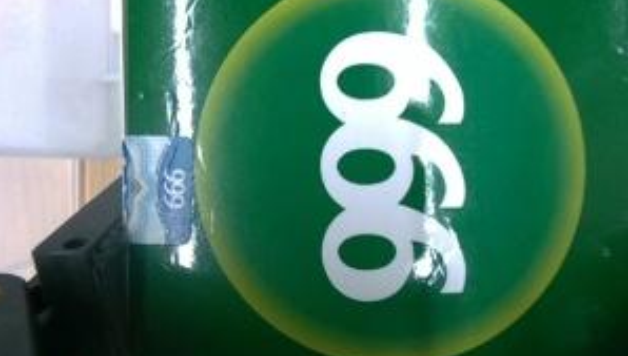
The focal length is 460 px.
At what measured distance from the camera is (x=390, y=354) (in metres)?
0.076

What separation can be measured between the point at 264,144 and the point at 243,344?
0.034 meters

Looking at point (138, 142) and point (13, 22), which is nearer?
point (138, 142)

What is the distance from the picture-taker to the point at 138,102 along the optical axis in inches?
3.11

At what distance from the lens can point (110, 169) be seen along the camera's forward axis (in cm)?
15.0

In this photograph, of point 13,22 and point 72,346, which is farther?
point 13,22

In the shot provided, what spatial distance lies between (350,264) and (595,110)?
49 mm

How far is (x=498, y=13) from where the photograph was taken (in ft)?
0.250

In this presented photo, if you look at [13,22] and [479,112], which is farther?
[13,22]

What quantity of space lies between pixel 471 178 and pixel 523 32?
0.085ft

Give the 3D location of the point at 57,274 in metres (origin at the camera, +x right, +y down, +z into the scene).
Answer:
(-0.039, 0.015, 0.070)

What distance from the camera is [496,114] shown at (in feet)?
0.249

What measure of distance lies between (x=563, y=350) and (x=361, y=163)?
47mm

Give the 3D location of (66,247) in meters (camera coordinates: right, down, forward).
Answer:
(-0.039, 0.011, 0.073)

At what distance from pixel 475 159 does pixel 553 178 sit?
0.014 m

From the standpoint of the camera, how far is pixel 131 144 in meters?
0.079

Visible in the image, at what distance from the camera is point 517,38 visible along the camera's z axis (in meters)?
0.076

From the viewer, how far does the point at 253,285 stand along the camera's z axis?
0.255 feet

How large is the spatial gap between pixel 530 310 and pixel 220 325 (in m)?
0.053

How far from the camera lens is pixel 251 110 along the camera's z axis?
0.078 meters

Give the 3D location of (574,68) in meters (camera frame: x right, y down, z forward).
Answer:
(0.044, -0.018, 0.075)
